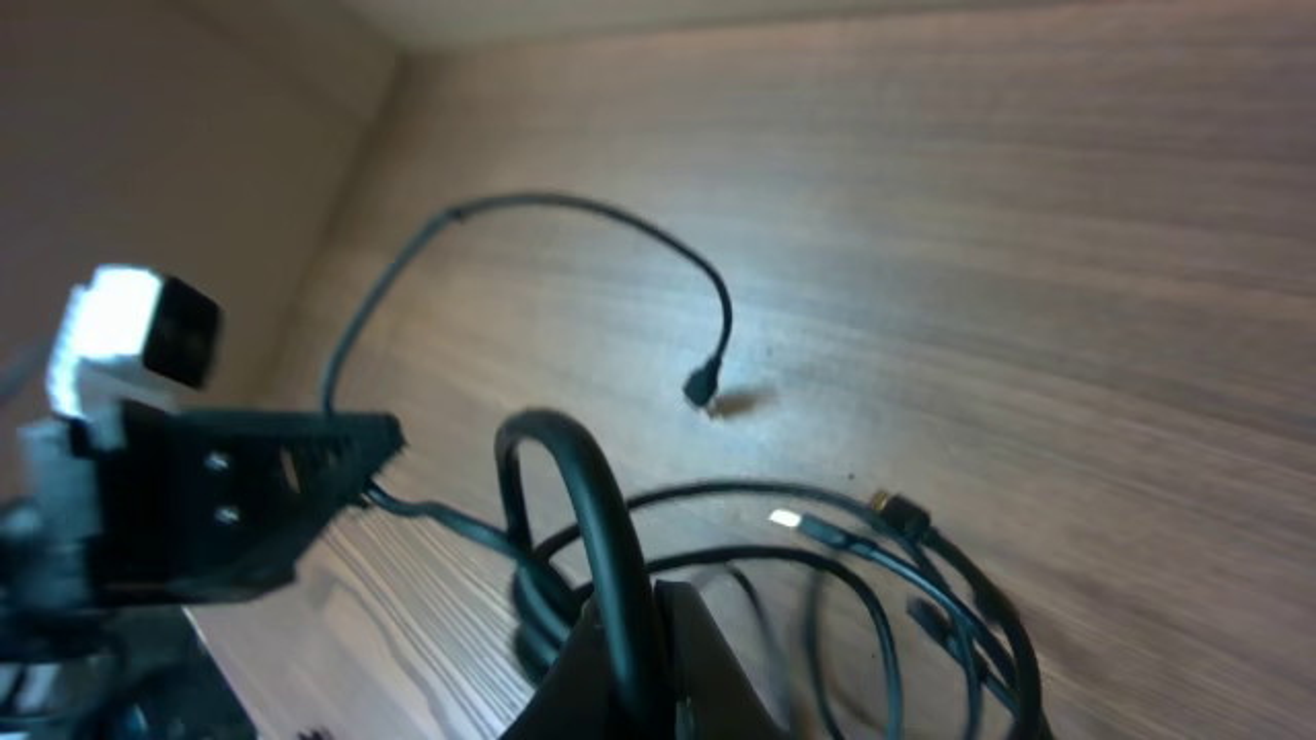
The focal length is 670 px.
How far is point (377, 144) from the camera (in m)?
0.880
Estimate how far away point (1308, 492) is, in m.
0.289
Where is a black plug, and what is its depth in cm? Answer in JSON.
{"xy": [702, 387], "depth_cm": 47.9}
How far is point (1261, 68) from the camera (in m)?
0.340
